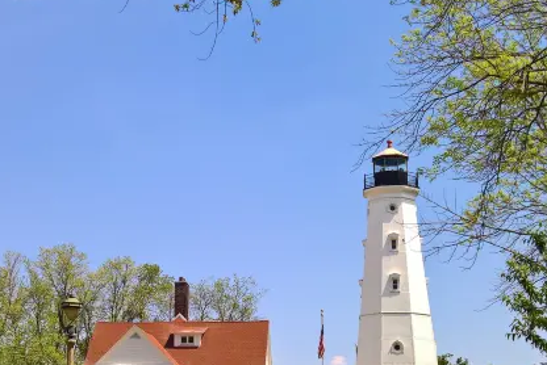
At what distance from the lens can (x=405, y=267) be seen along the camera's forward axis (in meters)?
39.7

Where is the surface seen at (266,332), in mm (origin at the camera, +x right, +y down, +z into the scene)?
(-382, 7713, 41468)

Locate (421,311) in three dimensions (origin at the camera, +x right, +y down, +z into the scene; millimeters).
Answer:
(7007, 6211, 39348)

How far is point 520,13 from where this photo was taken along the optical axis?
12.5 meters

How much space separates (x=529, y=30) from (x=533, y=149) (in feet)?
10.7

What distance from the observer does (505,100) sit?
38.6 ft

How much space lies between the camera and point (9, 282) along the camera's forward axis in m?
49.1

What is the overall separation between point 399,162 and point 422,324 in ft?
27.4

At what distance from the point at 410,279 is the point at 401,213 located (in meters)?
3.55

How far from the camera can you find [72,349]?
14.7 m

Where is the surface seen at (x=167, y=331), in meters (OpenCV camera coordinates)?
(-5.43, 7.66, 41.19)

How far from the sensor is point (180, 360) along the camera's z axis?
1564 inches

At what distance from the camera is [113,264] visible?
52832mm

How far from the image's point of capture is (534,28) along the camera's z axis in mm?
12956

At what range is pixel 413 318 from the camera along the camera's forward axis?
128ft

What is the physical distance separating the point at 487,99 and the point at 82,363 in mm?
41670

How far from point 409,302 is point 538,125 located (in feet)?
77.8

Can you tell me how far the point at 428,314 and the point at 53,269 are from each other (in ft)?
76.8
